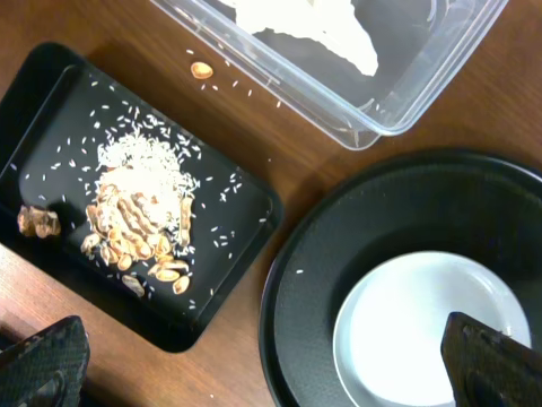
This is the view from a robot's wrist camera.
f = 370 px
**Question:** Is the black tray seen at (53, 97) leftwards compared to the claw?
**Answer:** Yes.

**Question:** How far forward until the jaws are level with the black tray seen at (53, 97)?
**Answer:** I'd say 30.4 centimeters.

